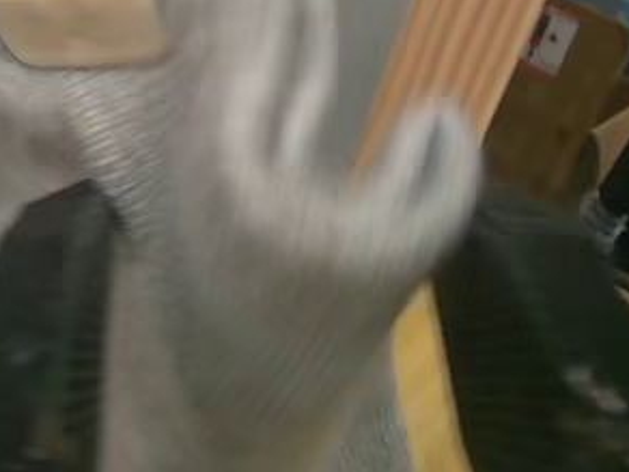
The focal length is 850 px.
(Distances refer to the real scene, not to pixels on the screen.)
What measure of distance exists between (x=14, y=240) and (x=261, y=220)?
24mm

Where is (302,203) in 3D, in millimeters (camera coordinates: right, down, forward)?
(-1, -3, 76)

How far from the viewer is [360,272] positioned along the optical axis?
7.7 centimetres

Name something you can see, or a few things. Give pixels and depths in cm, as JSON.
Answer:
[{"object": "grey sock", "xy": [225, 328], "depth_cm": 9.2}]

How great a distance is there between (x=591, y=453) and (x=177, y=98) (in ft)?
0.180

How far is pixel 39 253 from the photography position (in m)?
0.076

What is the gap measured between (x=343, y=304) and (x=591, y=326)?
0.021 metres

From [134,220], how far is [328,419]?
3.1 centimetres

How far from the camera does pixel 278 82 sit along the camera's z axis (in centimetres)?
7.8

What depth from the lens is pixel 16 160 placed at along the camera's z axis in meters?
0.106

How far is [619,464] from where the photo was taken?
0.067 meters

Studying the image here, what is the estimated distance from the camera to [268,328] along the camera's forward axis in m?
0.088

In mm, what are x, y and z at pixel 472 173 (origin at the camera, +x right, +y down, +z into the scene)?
(14, -6, 80)

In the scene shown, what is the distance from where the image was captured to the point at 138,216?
9.6cm

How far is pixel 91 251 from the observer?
7.6 centimetres
